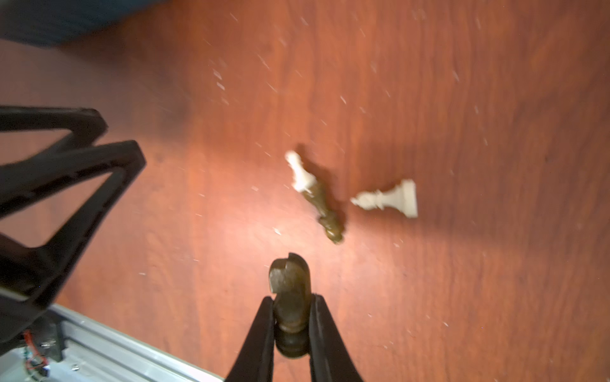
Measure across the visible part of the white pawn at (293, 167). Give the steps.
Physical span: about 3.1 cm
Edge pixels: (284, 155), (309, 188)
Span in the image = sqrt((309 - 284)^2 + (188 - 155)^2) = 41 px
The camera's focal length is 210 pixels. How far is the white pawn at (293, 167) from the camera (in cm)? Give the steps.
Depth = focal length * physical span / span in the image = 210 * 3.1 / 41 = 15.9 cm
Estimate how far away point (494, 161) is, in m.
0.119
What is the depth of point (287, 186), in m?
0.161
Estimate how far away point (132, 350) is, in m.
0.266
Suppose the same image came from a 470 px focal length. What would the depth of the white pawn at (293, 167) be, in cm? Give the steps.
Depth = focal length * physical span / span in the image = 470 * 3.1 / 41 = 35.5 cm
